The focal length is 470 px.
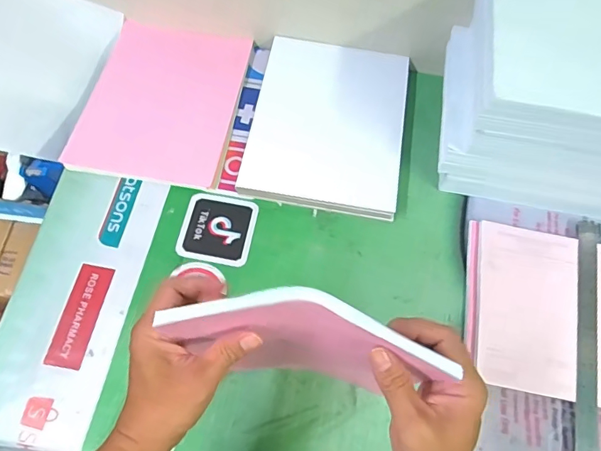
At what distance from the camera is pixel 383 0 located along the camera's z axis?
0.673 m

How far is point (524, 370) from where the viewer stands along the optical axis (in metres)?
0.567

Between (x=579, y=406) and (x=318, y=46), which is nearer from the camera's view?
(x=579, y=406)

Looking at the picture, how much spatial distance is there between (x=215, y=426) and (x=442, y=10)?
2.033 feet

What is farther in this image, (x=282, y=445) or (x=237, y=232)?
(x=237, y=232)

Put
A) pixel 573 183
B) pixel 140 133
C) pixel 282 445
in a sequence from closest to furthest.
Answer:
1. pixel 282 445
2. pixel 573 183
3. pixel 140 133

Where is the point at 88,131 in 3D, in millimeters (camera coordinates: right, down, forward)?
(-307, -136, 675)

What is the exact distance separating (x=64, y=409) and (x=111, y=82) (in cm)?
45.5

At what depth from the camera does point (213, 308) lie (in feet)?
1.038

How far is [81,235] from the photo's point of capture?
61.4 centimetres

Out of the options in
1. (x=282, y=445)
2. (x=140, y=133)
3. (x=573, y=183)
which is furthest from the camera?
(x=140, y=133)

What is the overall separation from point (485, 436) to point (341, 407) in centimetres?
17.2

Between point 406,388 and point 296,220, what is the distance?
13.61 inches

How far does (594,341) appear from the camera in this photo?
1.900ft

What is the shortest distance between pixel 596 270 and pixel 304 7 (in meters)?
0.550

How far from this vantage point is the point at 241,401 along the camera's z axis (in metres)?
0.541

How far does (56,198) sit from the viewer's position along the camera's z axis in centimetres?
64.8

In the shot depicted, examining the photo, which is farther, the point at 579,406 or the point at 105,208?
the point at 105,208

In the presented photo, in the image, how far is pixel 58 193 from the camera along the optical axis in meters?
0.650

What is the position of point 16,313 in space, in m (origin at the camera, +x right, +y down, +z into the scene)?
(-0.343, 0.106, 0.564)

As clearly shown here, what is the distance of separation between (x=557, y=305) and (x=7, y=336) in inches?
26.50

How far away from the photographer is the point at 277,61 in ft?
2.318

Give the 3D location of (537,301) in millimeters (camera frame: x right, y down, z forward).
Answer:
(301, 96, 593)
